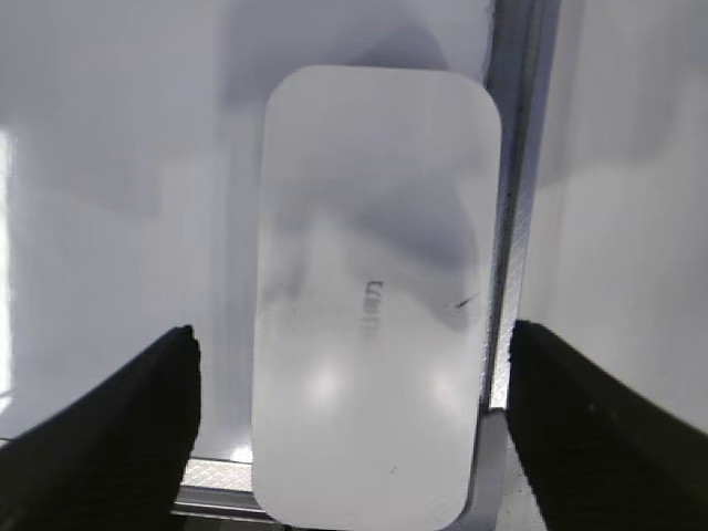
line length the spot at pixel (x=350, y=284) to the eraser @ (x=377, y=254) (meters)	0.011
shallower of the eraser @ (x=377, y=254) and the spot at pixel (x=25, y=466)	spot at pixel (x=25, y=466)
more distant: the spot at pixel (x=462, y=118) or the spot at pixel (x=238, y=437)	spot at pixel (x=238, y=437)
